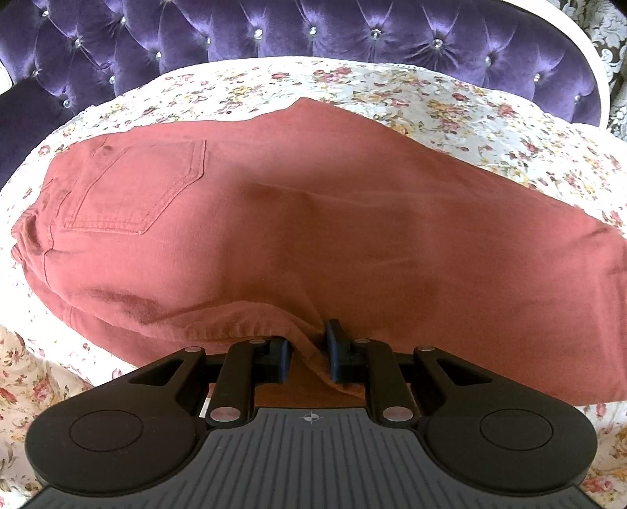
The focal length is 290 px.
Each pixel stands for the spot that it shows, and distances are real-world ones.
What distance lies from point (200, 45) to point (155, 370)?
1.794 feet

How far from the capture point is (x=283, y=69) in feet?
1.171

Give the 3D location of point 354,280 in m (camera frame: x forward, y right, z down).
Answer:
(0.157, 0.024, 0.010)

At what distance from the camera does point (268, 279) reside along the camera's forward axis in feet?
0.501

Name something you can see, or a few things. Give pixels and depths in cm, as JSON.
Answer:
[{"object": "purple tufted headboard", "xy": [274, 35], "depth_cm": 37.8}, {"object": "floral bedspread", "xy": [450, 105], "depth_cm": 29.9}]

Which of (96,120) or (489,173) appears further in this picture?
(96,120)

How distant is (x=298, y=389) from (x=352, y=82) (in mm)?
362

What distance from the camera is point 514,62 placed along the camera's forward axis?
0.300m

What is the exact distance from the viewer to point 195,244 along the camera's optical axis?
15.2 cm

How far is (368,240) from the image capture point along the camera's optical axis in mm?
170

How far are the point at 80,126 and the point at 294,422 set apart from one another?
544mm

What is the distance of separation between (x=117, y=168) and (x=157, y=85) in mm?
329

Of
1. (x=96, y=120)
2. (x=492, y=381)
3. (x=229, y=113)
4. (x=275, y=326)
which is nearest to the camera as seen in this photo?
(x=492, y=381)

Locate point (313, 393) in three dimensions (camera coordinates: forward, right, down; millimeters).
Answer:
(129, 1, 63)

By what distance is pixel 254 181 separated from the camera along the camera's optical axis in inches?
7.28

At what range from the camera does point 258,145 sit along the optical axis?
0.693 ft

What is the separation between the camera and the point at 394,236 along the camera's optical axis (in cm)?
17.2

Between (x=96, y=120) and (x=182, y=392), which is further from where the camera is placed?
(x=96, y=120)
